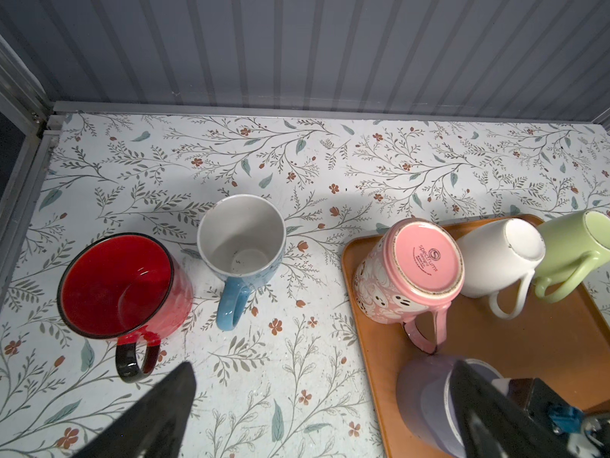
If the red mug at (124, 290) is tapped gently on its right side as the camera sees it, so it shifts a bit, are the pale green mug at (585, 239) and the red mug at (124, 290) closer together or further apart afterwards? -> further apart
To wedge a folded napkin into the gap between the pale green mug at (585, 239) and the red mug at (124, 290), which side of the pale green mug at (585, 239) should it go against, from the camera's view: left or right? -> left
